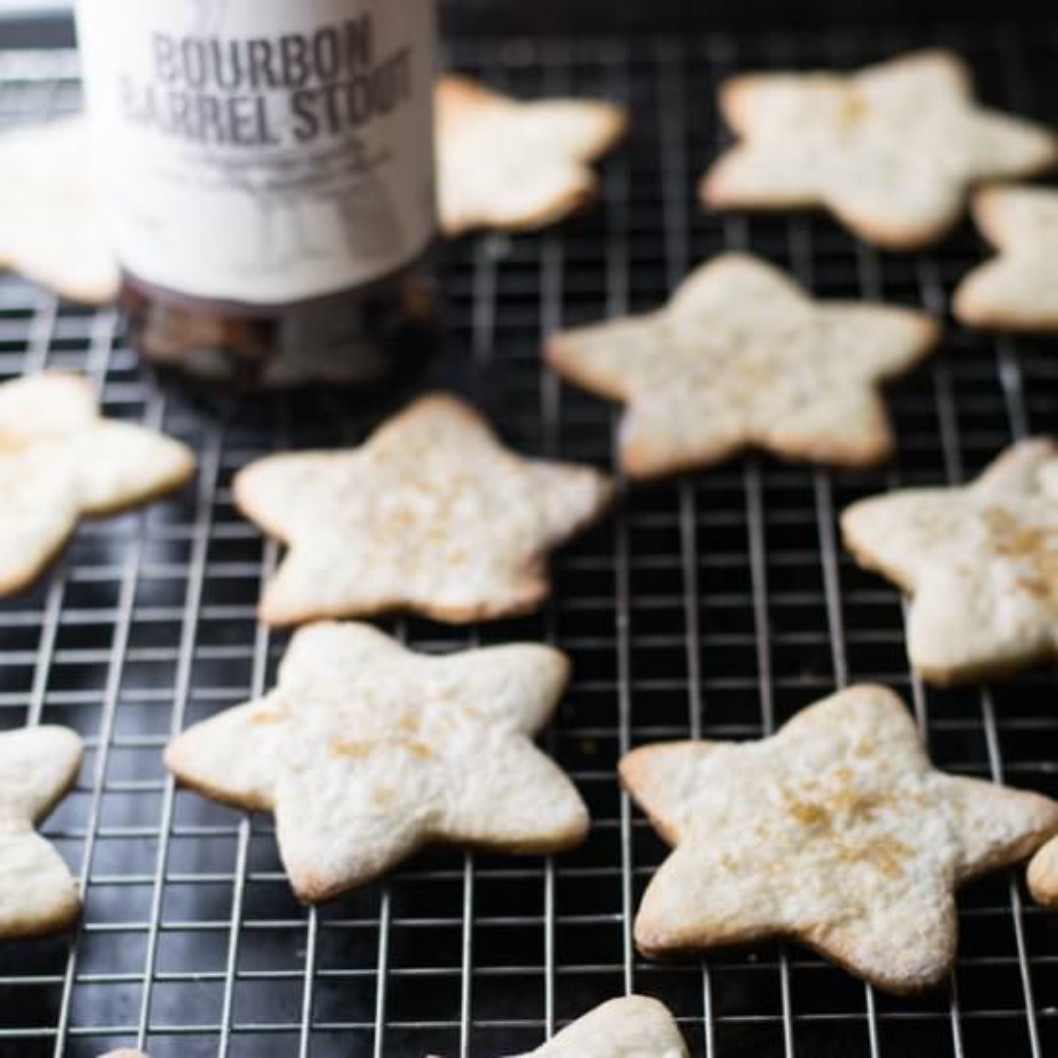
- estimated depth of the star-shaped cookie seen at <389, 755>: 55.8 cm.
- depth to point <401, 608>: 59.6 cm.
- depth order point <735, 291> vs point <570, 853> - farther: Point <735, 291>.
- point <656, 226> depth from viewpoint: 71.8 cm.
